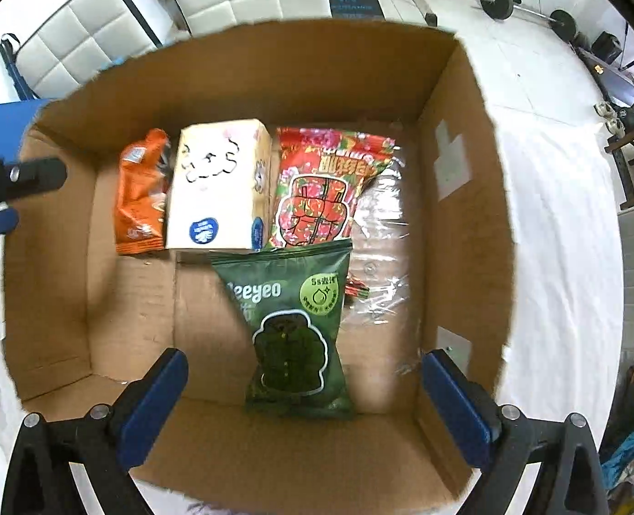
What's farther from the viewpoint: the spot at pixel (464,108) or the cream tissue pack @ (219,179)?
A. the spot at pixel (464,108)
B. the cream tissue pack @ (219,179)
B. the cream tissue pack @ (219,179)
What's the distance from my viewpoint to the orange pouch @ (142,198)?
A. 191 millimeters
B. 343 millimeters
A. 191 millimeters
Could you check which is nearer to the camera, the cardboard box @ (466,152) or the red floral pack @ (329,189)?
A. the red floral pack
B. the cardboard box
B. the cardboard box
